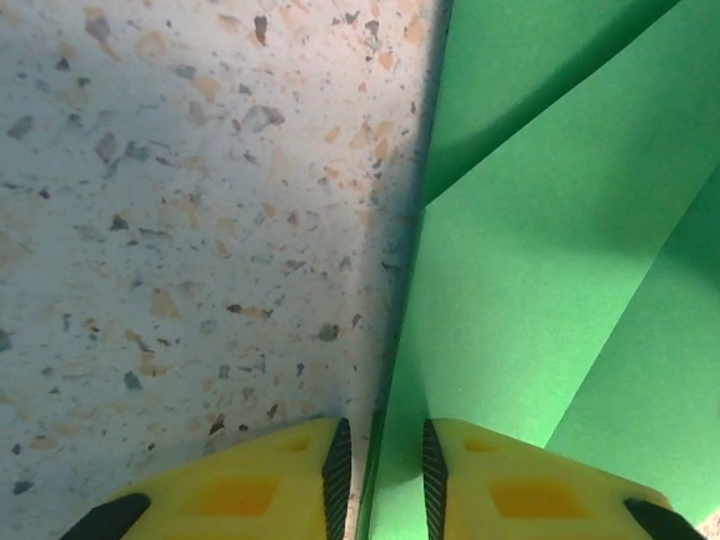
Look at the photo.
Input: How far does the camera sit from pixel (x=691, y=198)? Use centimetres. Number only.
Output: 10.2
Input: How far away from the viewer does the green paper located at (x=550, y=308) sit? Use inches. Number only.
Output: 3.8
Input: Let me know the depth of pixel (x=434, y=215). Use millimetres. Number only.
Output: 83
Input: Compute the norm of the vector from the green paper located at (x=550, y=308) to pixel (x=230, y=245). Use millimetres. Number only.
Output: 60
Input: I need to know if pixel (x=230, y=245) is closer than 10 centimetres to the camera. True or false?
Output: True.
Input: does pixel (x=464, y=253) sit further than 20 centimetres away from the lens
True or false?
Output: False.
